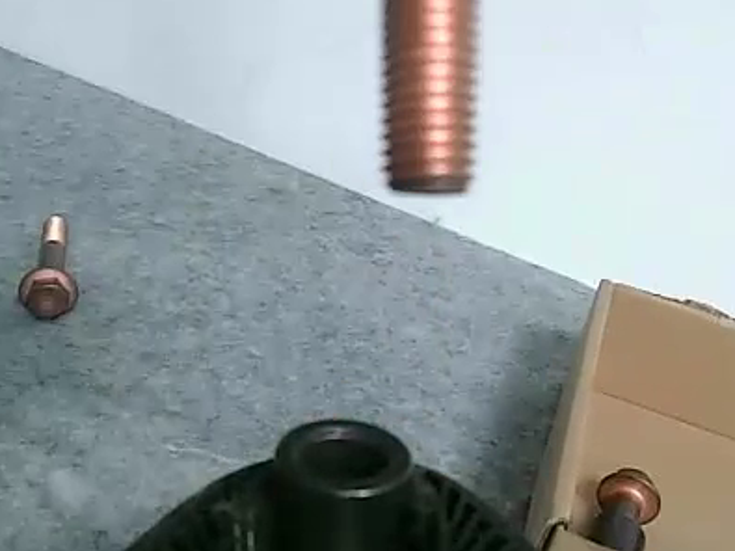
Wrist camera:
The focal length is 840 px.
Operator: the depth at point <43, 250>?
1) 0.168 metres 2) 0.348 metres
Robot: 2)
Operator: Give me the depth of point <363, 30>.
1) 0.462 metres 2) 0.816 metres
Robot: 1)
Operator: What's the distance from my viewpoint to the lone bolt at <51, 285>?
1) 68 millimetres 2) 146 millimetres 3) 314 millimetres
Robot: 3)
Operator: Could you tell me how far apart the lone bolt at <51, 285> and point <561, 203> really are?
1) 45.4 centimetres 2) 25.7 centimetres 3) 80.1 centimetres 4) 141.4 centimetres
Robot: 2)
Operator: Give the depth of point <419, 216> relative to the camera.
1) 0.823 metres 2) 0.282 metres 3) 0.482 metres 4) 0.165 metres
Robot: 3)
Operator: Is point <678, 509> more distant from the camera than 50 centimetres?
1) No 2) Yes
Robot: 1)
